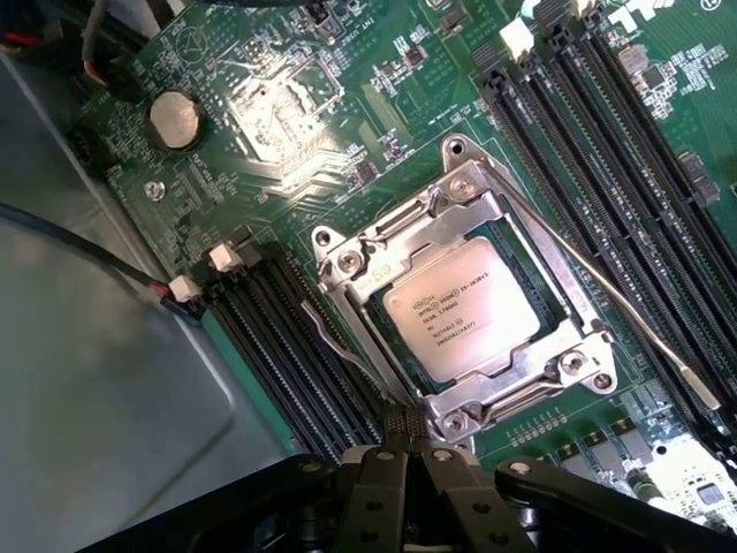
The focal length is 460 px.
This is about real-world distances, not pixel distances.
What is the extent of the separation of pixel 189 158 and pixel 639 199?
6.03 inches

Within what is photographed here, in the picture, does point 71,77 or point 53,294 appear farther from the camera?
point 71,77

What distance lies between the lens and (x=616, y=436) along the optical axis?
0.152m

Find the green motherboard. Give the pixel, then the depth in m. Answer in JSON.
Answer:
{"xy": [379, 69], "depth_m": 0.149}

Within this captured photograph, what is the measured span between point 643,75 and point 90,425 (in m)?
0.187

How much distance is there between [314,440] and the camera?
0.173 meters

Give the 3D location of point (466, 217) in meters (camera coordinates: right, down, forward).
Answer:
(0.031, -0.020, 0.144)

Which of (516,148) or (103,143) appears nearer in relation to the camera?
(516,148)

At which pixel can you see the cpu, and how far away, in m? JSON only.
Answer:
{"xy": [462, 309], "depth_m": 0.149}

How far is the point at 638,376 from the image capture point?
0.490 feet

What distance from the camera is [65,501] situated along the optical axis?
0.105 m

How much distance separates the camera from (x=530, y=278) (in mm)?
148

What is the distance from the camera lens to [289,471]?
0.097 m

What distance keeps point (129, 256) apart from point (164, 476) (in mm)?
82

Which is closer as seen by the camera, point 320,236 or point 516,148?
point 516,148

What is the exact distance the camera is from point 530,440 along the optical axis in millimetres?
160

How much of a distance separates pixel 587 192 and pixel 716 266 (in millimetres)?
44

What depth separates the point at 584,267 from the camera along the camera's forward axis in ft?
0.477

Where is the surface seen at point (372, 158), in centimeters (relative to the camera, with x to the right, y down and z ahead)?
(0.2, -4.2, 15.5)

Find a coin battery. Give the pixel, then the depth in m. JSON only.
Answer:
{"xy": [175, 120], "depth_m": 0.161}
